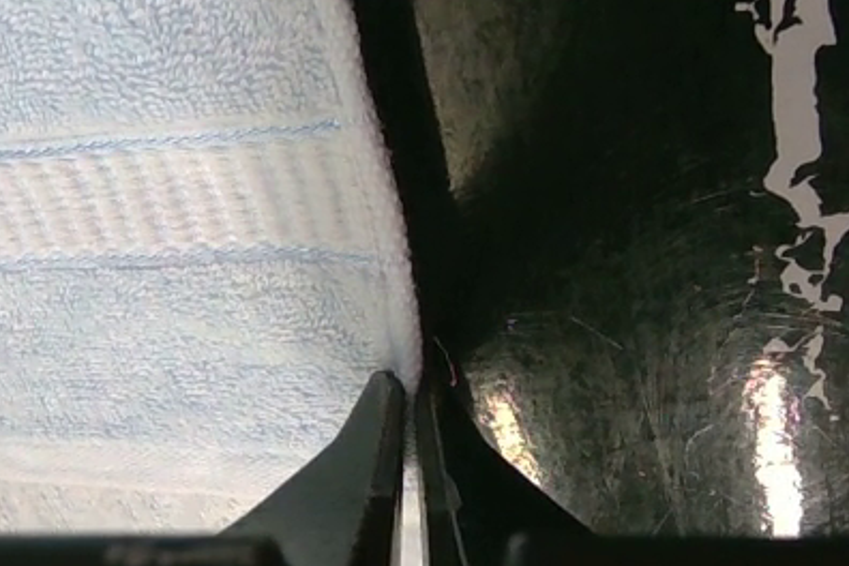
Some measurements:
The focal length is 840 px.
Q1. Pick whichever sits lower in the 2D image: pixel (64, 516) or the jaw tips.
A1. pixel (64, 516)

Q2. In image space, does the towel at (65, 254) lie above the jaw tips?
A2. yes

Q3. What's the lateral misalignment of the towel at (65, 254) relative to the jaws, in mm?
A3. left by 66 millimeters

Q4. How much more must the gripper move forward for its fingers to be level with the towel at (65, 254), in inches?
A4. 1.0 inches

